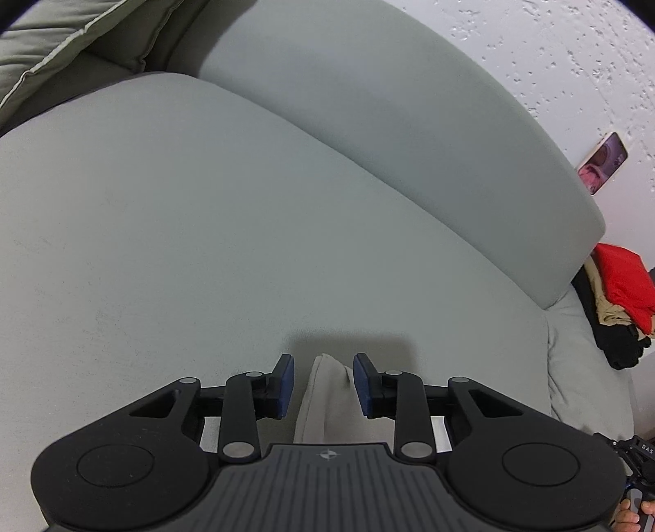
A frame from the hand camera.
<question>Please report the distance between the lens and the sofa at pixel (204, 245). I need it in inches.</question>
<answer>8.0 in</answer>
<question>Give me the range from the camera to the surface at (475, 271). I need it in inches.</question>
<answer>15.8 in</answer>
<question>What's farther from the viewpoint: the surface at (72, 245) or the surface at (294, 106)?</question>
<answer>The surface at (294, 106)</answer>
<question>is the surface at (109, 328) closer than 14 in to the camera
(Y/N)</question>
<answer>Y</answer>
